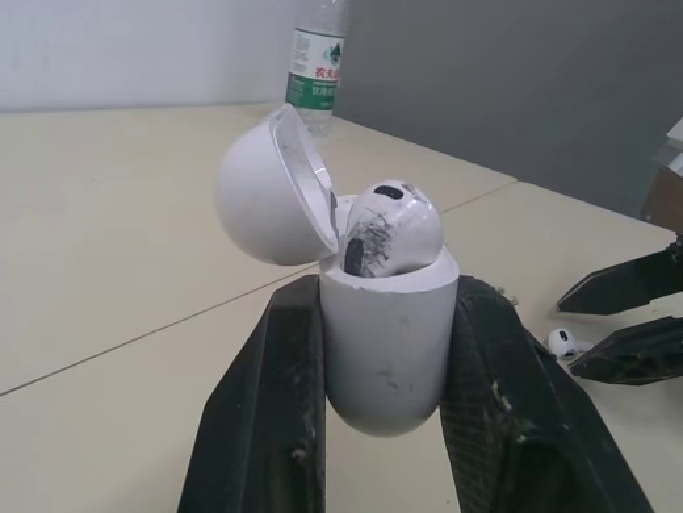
Input: Tell me the distance between the open case seen at 385,350 and the spot at 51,374. Use cm.
Output: 20
Input: Range to the open case seen at 385,350, in cm?
Output: 7
Input: Depth-wise, how much farther is the spot at 308,94 than the spot at 51,374, in cm?
Output: 41
Input: Find the depth of the spot at 223,220. Use cm.
Output: 7
Input: Compare the depth of the spot at 44,30 and the spot at 396,244; which is closer to the camera?
Output: spot at 396,244
Input: Find the depth of the spot at 342,17. Use cm.
Output: 61
Input: Camera-to-spot at 292,412 range, in cm?
Output: 6
